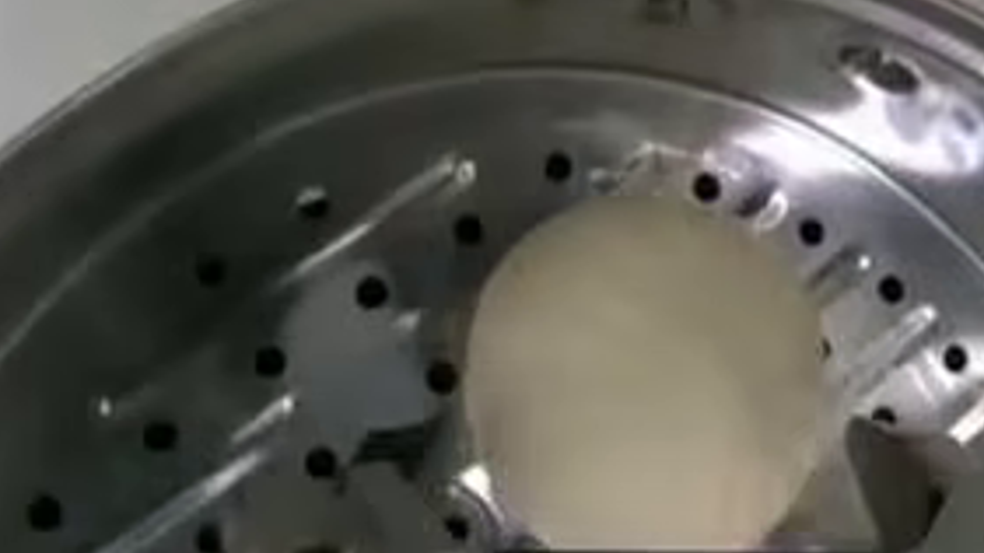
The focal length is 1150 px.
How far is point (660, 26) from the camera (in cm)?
22.8
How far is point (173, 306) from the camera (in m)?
0.228
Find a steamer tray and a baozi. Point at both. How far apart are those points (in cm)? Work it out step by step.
Steamer tray: at (176, 470), depth: about 22.4 cm
Baozi: at (646, 365), depth: about 21.8 cm
Offset across the image: about 9.4 cm
Depth offset = 22.4 - 21.8 = 0.6 cm
Straight-line distance = sqrt(offset across the image^2 + depth offset^2) = sqrt(9.4^2 + 0.6^2) = 9.4 cm
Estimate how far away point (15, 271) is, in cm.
19.1
